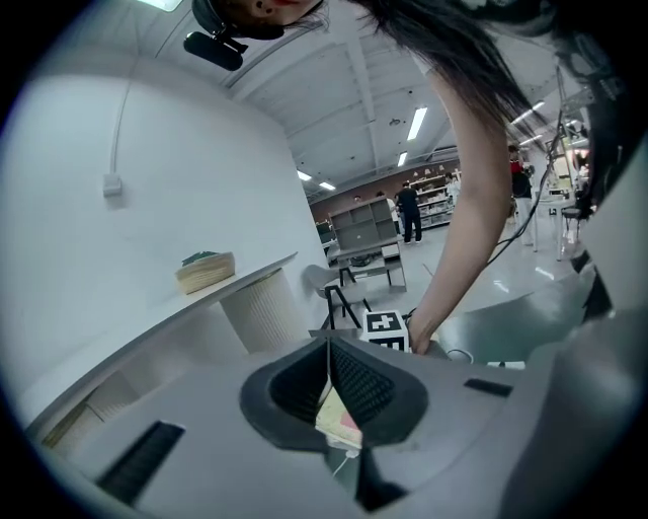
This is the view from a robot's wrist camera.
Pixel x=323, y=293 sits 1.34 meters from the camera.
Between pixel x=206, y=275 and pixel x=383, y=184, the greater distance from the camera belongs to pixel x=383, y=184.
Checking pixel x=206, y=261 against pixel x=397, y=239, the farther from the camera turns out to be pixel x=397, y=239.
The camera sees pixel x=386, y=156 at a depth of 3.91 meters.
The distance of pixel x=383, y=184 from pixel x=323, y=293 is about 4.54 meters.
